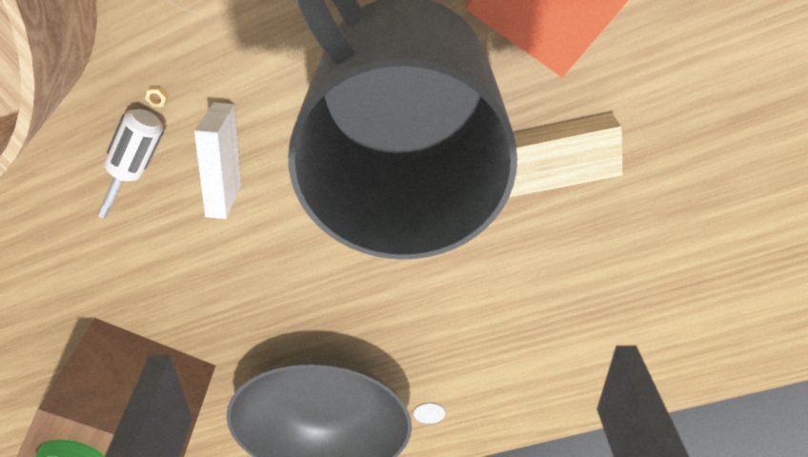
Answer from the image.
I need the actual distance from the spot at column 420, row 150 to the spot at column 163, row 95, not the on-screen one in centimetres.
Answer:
14.2
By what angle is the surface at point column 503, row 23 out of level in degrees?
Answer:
0
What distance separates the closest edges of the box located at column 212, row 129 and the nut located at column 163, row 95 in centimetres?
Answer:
2.4
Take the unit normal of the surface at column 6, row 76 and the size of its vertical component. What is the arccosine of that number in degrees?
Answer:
0
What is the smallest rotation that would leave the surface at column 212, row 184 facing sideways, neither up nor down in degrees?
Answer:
90
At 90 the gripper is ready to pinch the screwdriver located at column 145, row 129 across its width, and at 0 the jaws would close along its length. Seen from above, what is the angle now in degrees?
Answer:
56
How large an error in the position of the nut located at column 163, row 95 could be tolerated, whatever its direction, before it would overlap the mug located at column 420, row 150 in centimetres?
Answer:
8.3
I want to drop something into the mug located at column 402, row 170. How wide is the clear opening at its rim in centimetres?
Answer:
8.8
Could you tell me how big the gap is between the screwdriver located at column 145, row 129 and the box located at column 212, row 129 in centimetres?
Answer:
2.7
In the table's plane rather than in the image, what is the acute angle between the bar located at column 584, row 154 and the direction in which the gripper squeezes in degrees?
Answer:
13
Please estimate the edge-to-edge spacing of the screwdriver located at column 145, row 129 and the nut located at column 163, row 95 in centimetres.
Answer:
0.4
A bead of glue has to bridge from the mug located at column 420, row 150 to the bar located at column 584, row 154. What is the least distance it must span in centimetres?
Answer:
0.8
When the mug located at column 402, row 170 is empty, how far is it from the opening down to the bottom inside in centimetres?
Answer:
8.7
